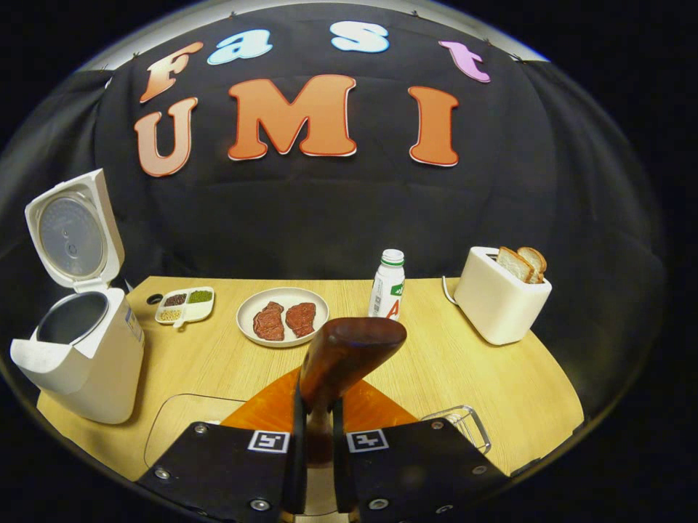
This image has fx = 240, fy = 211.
Estimate the real-world distance between the spot at pixel (203, 269) and the small divided dish at (185, 305). Measure in metres. Answer in a sentence. Between the spot at pixel (203, 269) and the small divided dish at (185, 305), the distance is 0.27 m.
What's the distance between the plate at (282, 306) and the white bottle at (387, 285)? Measure in metres. Answer in a sentence. The Euclidean distance from the plate at (282, 306) to the white bottle at (387, 285) measures 0.27 m.
Which of the wooden spoon at (346, 352) or the toaster at (500, 298) is the shorter distance from the camera? Answer in a sentence. From the camera's viewpoint, the closer of the wooden spoon at (346, 352) and the toaster at (500, 298) is the wooden spoon.
